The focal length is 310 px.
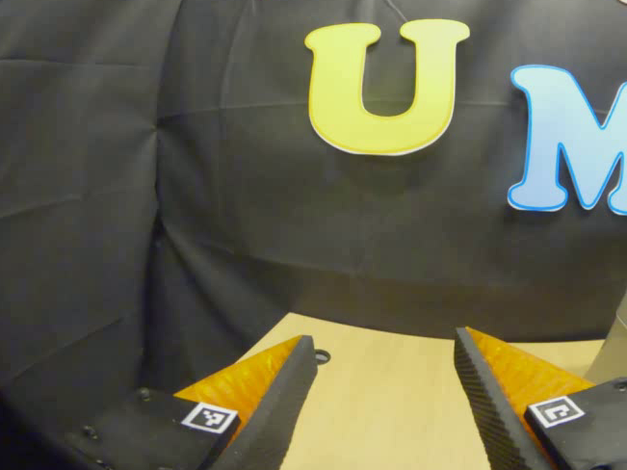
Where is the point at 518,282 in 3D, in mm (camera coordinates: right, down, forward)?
(419, 127, 535)

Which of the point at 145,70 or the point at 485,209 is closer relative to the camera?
the point at 485,209

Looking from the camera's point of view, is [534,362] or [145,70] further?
[145,70]

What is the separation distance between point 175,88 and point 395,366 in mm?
1053

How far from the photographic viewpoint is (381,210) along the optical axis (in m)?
0.624

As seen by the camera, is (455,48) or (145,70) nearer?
(455,48)

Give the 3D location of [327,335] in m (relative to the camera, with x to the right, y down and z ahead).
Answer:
(0.025, 0.277, 0.714)

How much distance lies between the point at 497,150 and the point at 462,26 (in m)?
0.322

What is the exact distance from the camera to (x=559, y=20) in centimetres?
33.6

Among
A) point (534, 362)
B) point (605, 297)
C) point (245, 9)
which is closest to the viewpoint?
point (534, 362)

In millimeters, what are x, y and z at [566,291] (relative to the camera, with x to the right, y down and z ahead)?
(525, 159, 486)

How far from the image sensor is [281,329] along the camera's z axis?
74.2cm

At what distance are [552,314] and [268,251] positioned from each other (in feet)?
2.308

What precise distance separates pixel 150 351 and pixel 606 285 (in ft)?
4.221

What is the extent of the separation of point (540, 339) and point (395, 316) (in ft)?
1.191

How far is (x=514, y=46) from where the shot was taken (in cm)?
41.1

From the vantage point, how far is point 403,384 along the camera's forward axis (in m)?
0.523

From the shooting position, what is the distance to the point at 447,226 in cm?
57.4

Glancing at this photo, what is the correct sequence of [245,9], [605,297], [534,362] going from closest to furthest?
[534,362] → [605,297] → [245,9]

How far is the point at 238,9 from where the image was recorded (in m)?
0.663

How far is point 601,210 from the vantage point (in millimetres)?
412

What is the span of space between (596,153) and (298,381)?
65.5 cm

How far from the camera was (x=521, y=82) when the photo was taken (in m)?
0.426
